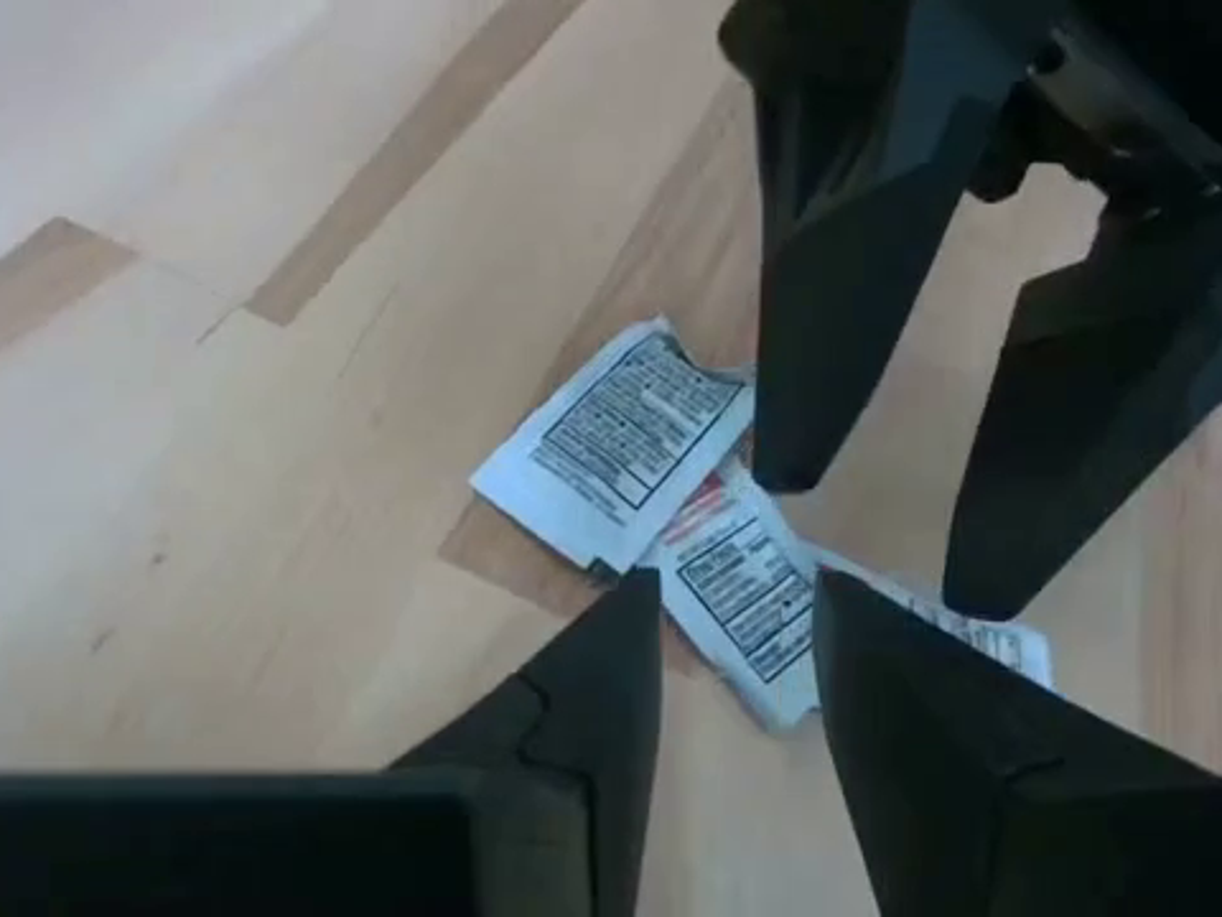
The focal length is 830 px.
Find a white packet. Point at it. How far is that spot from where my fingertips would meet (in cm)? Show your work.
Where the fingertips would meet: pixel (741, 601), depth ≈ 10.9 cm
White packet: pixel (635, 431), depth ≈ 15.0 cm
Forward = object depth − fingertip depth = 15.0 − 10.9 = 4.1 cm
Right of the fingertips ≈ -1.5 cm
Down from the fingertips ≈ -2.4 cm
Distance = √(forward² + right² + down²) = √(4.1² + (-1.5)² + (-2.4)²) = 5.0 cm
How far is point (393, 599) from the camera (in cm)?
12.6
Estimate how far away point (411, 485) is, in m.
0.136
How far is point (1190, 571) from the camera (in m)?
0.180
